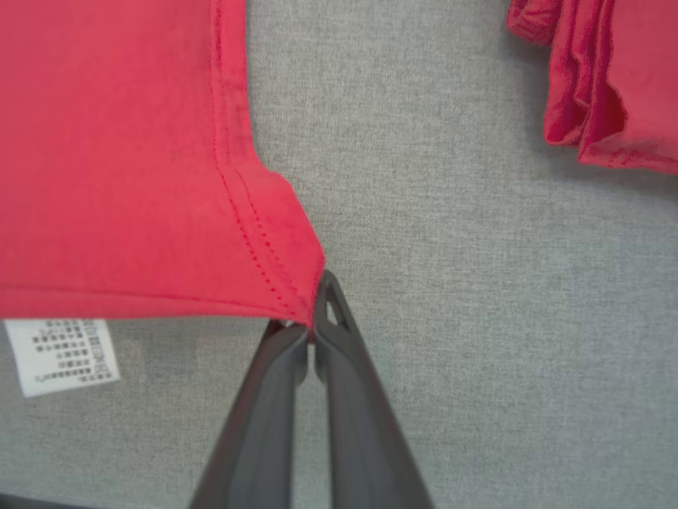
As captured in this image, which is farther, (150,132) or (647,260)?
(647,260)

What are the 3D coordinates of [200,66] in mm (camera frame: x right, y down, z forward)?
(-66, -91, 160)

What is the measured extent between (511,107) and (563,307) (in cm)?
9.7

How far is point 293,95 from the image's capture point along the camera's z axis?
0.535ft

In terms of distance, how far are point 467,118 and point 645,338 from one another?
0.434 ft

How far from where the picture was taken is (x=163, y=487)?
0.152 metres

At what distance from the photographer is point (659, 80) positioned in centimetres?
14.1

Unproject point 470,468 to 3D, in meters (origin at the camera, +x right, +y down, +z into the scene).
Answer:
(0.060, 0.098, 0.165)

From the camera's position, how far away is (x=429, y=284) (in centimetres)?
16.3

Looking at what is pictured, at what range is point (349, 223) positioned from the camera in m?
0.160

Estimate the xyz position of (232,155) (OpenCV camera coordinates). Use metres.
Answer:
(-0.049, -0.045, 0.156)

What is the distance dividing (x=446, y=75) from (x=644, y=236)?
12.0 centimetres

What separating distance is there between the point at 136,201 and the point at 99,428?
10.6 cm

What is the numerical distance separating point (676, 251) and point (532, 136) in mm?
88

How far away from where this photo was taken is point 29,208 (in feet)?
0.469

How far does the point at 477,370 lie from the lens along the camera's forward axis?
16.4cm

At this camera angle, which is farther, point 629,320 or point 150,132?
point 629,320

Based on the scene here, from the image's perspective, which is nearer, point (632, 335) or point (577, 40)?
point (577, 40)

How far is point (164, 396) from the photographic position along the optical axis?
14.9 cm

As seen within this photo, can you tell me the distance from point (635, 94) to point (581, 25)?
0.035 m

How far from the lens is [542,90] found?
17.8cm
